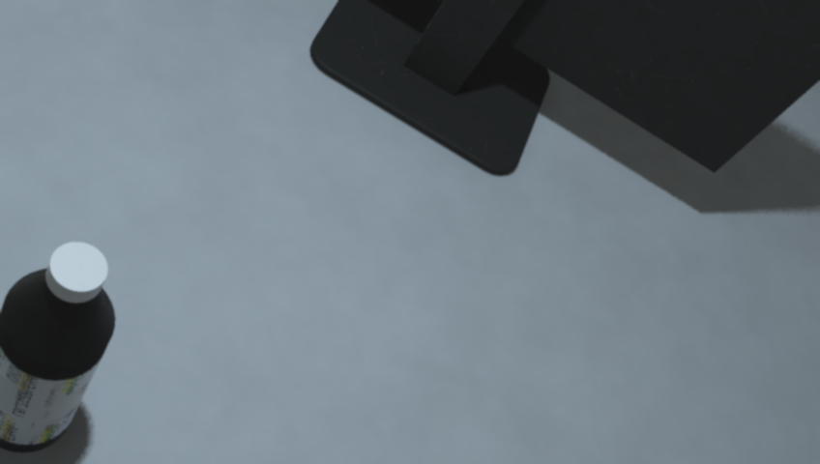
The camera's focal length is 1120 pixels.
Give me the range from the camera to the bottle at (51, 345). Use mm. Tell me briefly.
Roughly 614 mm from the viewpoint.
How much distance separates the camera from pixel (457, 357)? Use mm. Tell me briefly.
The depth is 910 mm.
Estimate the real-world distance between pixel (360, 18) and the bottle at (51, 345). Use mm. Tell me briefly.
Somewhere around 530 mm.
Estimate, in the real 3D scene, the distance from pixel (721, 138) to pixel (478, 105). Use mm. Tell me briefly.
About 225 mm apart.
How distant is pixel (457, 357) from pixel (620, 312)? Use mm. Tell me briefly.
Somewhere around 184 mm.
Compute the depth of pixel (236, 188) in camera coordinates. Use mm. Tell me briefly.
Estimated at 904 mm.
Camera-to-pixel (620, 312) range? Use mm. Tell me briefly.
About 1011 mm from the camera.
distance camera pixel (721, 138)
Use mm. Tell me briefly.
1017 mm.
